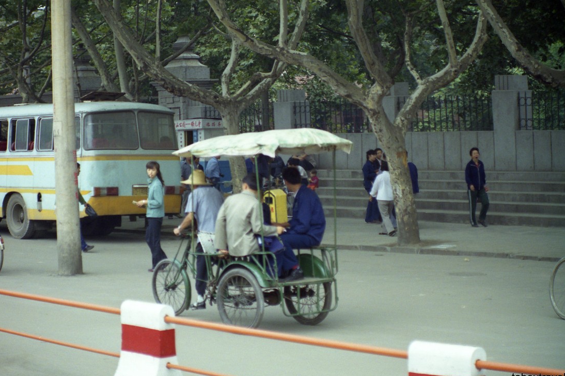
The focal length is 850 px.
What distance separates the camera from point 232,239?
8823 millimetres

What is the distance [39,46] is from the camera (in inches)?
1013

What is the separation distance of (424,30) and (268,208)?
1894 centimetres

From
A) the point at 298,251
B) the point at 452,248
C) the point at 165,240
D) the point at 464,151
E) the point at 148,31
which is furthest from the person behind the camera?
the point at 148,31

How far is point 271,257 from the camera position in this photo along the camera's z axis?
892 cm

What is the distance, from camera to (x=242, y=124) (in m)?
28.4

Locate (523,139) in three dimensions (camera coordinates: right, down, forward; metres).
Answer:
(5.99, -1.22, 21.25)

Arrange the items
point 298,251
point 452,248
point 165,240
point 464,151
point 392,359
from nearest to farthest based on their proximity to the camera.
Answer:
point 392,359 < point 298,251 < point 452,248 < point 165,240 < point 464,151

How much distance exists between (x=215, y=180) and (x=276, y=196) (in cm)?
98

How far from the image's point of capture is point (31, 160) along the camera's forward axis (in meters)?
18.9

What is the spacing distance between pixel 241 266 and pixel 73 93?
575cm

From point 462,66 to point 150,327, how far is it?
11.2 metres

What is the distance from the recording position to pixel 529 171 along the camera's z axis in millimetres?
20810

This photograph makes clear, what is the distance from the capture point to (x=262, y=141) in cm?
878

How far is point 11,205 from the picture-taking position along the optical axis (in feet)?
64.0

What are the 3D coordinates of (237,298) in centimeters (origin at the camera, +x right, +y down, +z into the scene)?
(-47, 116, 889)

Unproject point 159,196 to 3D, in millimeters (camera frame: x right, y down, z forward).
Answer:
(-1846, 124, 12803)

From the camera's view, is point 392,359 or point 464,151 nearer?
point 392,359

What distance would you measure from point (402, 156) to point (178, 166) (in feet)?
18.7

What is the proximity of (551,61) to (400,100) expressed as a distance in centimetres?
1345

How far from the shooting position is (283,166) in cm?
2311

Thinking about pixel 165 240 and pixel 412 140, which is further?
pixel 412 140
